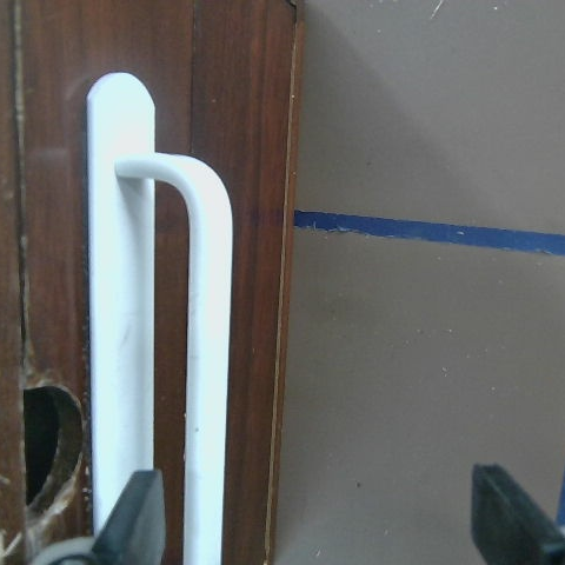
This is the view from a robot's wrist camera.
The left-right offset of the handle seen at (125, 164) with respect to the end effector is 5 centimetres to the left.
